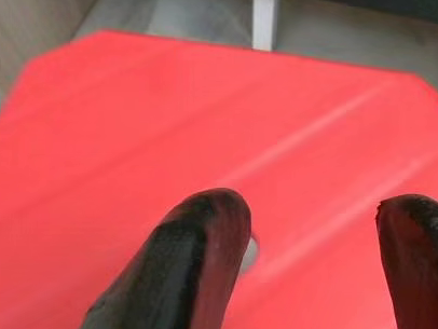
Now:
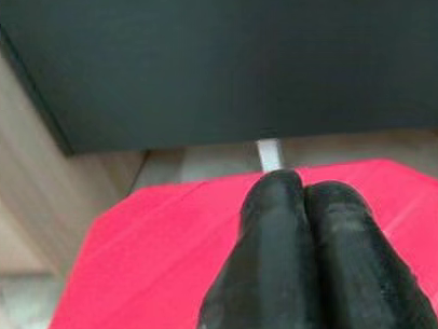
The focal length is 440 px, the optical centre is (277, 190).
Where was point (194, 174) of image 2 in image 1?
[172, 6]
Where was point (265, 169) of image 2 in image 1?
[255, 26]
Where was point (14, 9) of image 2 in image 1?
out of view
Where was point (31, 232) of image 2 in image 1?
out of view
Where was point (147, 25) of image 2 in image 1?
out of view
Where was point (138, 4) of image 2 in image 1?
out of view
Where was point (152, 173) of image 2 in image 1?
out of view
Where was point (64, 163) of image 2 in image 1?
out of view
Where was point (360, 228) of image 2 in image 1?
on the gripper
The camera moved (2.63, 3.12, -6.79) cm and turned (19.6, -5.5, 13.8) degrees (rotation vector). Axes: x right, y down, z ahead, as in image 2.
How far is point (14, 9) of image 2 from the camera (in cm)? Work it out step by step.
In image 1: out of view, so can't triangulate
Depth: about 62.4 cm
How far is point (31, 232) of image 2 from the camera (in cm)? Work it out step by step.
In image 1: out of view, so can't triangulate
Depth: about 72.0 cm
